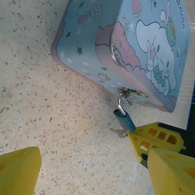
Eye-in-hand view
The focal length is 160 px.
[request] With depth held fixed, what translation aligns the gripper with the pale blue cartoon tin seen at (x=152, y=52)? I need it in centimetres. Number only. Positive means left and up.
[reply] -5.5, 4.2
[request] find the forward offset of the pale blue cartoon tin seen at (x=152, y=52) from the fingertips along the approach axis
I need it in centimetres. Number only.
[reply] 8.5
